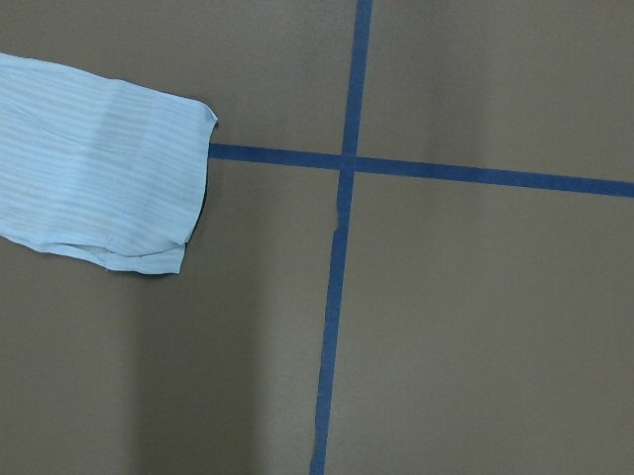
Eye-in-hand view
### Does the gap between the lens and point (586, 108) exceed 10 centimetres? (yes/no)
yes

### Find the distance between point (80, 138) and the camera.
30.7 centimetres

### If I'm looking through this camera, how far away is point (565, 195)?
31.1 centimetres

